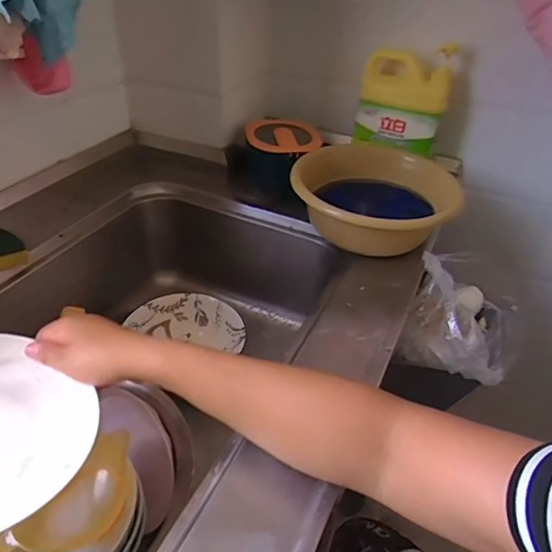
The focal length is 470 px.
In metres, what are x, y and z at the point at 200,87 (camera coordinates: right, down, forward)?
(-0.127, -0.318, 0.795)

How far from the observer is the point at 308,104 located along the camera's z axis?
955mm

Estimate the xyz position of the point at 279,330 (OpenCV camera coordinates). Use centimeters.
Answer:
(0.6, 9.4, 81.5)

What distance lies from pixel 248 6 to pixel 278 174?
402mm

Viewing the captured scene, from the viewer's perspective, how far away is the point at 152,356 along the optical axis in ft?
1.351

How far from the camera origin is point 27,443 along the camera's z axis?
0.399m

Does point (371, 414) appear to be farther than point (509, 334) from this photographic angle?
No

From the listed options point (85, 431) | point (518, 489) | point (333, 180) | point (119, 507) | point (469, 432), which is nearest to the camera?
point (518, 489)

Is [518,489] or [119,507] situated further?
[119,507]

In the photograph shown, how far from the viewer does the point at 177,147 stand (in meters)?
0.870

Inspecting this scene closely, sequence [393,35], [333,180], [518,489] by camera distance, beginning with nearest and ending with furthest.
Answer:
[518,489]
[333,180]
[393,35]

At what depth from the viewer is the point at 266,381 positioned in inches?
15.50

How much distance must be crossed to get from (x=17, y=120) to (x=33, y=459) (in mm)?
526

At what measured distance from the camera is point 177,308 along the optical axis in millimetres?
819

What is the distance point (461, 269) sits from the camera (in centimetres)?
69.8

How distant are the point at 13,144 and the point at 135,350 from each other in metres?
0.486

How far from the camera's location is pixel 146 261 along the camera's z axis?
34.69 inches

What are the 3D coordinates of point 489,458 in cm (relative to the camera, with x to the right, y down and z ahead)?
(14.0, 11.9, 31.0)

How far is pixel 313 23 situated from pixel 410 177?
35.1 centimetres

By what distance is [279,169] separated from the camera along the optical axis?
30.97 inches

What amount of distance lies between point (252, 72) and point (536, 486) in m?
0.942

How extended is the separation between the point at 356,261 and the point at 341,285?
4.9cm

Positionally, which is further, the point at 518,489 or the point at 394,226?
the point at 394,226
